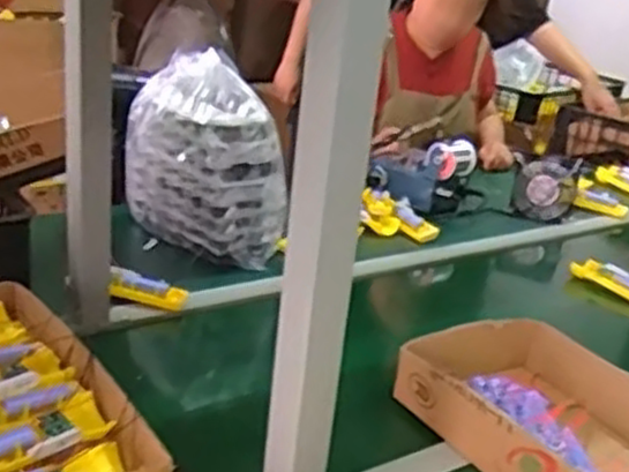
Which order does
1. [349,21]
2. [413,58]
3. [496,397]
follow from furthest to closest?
1. [413,58]
2. [496,397]
3. [349,21]

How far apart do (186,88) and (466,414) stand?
0.683m

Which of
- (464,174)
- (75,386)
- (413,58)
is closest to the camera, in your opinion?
(75,386)

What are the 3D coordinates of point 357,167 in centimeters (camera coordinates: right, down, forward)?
(3.1, -5.0, 64.2)

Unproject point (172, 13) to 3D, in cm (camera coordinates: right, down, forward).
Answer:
(-27.9, -43.1, 169.0)

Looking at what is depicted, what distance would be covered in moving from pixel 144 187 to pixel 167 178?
6.0cm

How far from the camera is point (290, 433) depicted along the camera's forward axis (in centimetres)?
70.1

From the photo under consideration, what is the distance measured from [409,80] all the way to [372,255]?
30.96 inches

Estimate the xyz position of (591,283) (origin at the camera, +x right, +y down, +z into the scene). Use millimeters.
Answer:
(452, 80, 1397)

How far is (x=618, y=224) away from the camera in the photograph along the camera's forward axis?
68.51 inches

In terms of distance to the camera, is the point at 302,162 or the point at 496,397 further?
the point at 496,397

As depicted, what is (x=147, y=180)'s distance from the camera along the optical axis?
1348mm

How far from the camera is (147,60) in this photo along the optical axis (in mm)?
1678

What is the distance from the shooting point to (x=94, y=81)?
0.985m

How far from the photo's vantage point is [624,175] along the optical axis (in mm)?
1986

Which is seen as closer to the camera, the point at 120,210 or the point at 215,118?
the point at 215,118

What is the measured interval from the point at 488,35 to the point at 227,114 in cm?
116.5

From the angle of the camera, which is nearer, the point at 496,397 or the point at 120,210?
the point at 496,397

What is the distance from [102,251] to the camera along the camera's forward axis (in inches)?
41.45

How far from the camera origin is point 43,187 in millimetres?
1043

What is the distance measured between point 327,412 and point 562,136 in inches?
67.35

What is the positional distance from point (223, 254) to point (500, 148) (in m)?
1.050

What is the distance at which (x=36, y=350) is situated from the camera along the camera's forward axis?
829 millimetres
